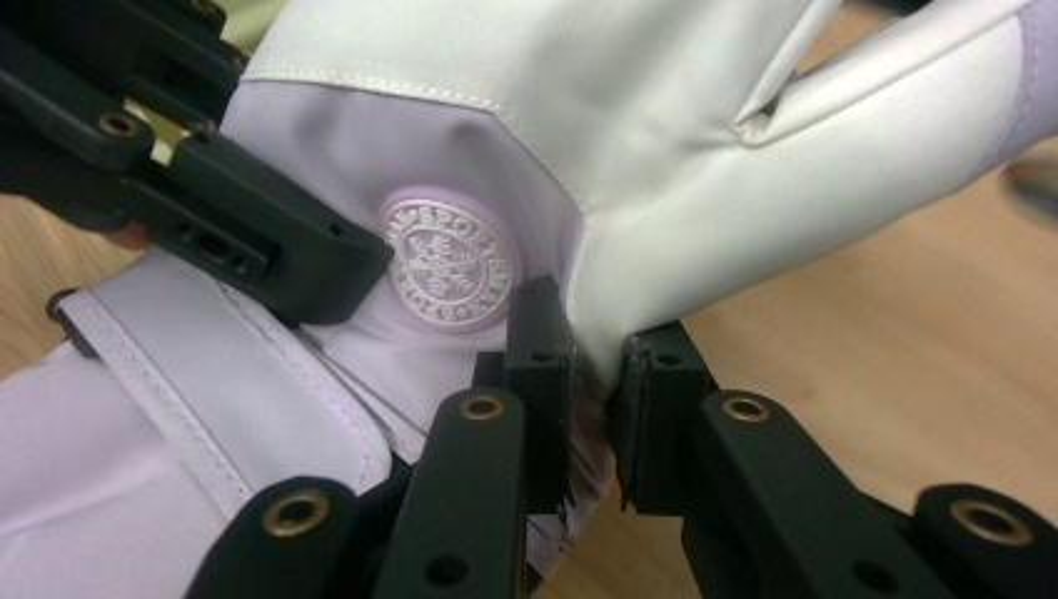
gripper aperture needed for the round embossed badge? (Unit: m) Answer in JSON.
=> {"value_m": 0.021}
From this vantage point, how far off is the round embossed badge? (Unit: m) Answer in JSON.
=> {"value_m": 0.093}
